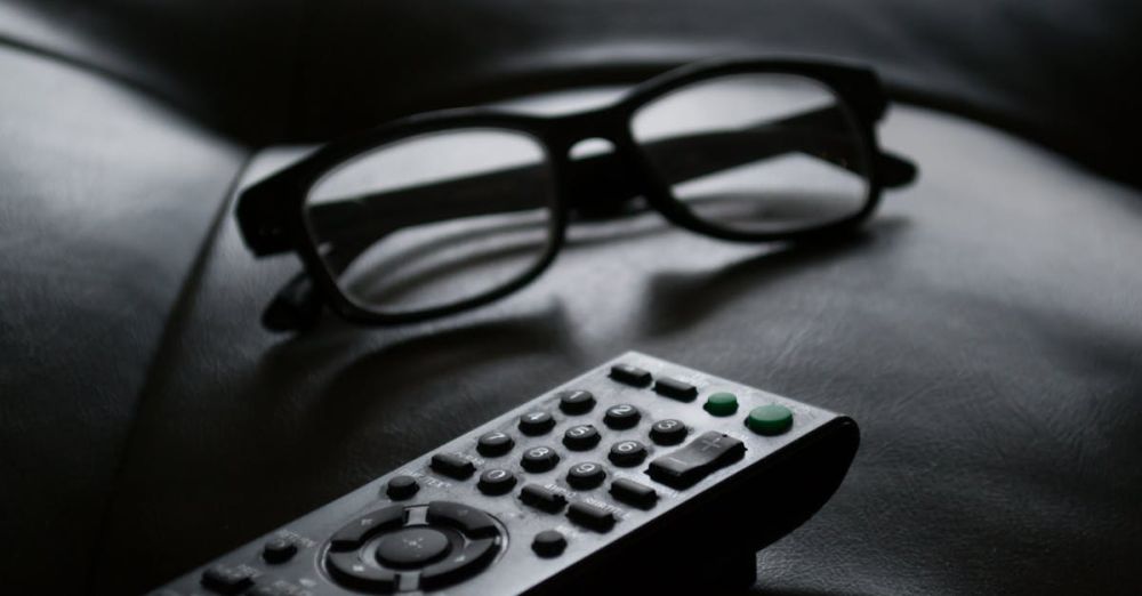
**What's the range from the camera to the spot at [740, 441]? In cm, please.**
Depth: 32.7 centimeters.

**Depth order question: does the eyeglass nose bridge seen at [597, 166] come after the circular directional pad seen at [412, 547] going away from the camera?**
Yes.

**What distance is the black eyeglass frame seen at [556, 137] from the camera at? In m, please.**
About 0.456 meters.

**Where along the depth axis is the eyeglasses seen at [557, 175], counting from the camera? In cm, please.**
I'd say 45.8 centimeters.

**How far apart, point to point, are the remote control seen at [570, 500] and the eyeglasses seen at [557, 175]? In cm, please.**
I'd say 14.6 centimeters.

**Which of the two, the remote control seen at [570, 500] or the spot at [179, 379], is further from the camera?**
Probably the spot at [179, 379].

